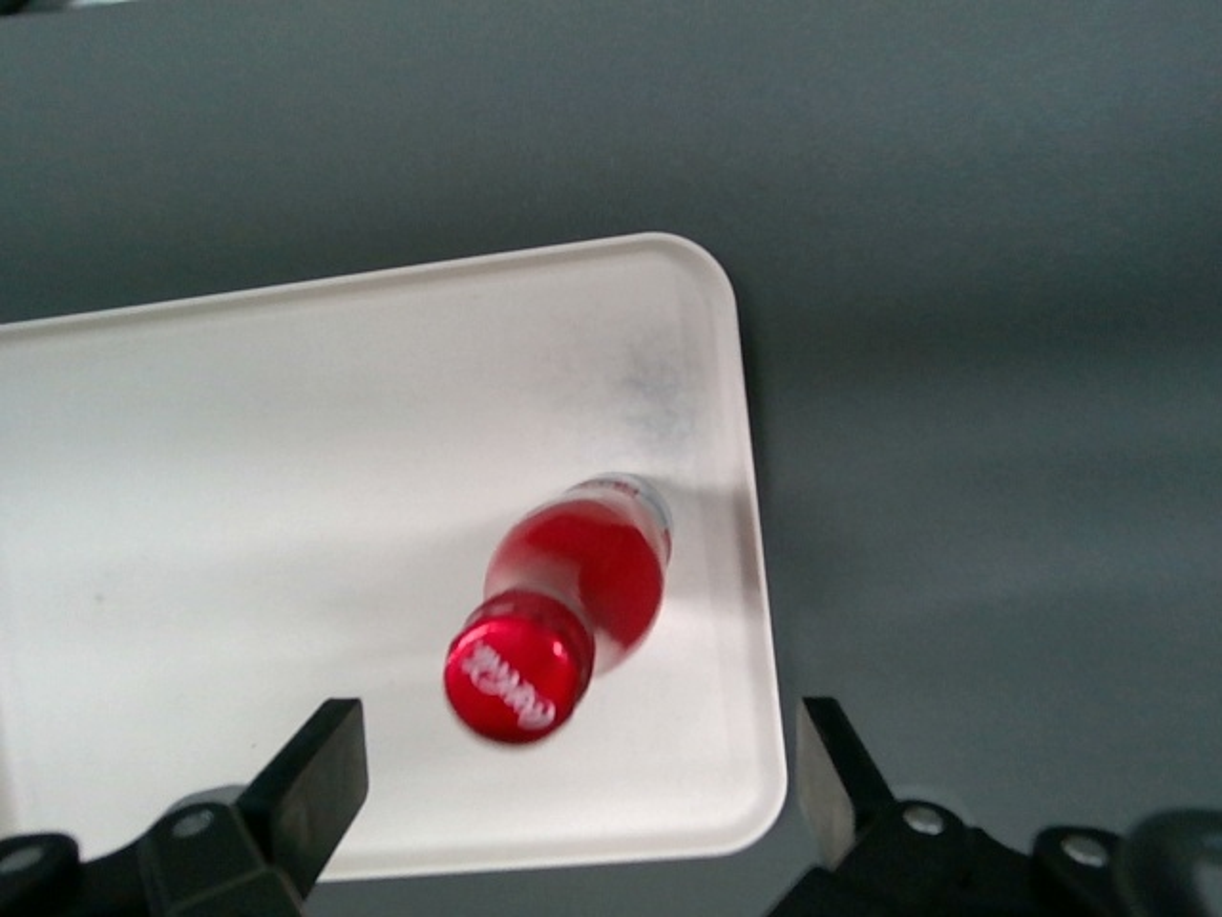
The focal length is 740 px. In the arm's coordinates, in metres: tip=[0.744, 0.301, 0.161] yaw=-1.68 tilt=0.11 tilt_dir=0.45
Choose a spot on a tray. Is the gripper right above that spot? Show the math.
Tray: at (264, 486)
Spot straight below the gripper: (574, 711)
Gap right in the image ≈ -0.161 m
Gap up in the image ≈ 0.040 m
Image right, in the arm's axes = (cos(yaw), sin(yaw)) = (cos(-1.68), sin(-1.68)) = (-0.109, -0.994)
Image up, in the arm's axes = (-sin(yaw), cos(yaw)) = (0.994, -0.109)
Move = gap right × image right + gap up × image up = -0.161 × (-0.109, -0.994) + 0.040 × (0.994, -0.109) = (0.057, 0.156) m
Target = tip + move = (0.744, 0.301) + (0.057, 0.156) = (0.801, 0.457) m
Length of the move = √(0.057² + 0.156²) = 0.166 m
Lined up (within 0.02 m)? 0.166 ≥ 0.02, so no
